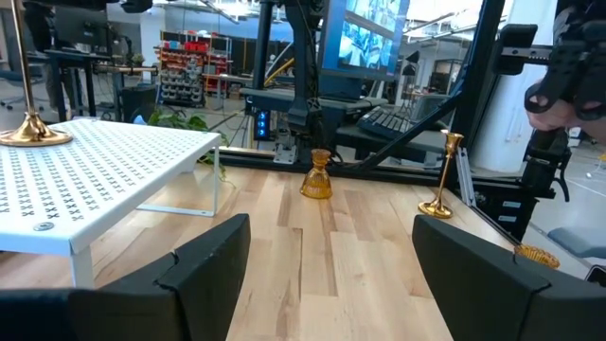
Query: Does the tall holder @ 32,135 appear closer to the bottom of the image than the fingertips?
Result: No.
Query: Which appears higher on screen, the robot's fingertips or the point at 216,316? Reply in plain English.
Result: The robot's fingertips are higher in the photo.
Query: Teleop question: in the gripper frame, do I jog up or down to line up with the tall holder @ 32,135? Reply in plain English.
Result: It's down.
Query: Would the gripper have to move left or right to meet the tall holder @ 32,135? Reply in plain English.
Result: Looks like left.
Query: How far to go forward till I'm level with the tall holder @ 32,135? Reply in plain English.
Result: Something like 10.4 inches.
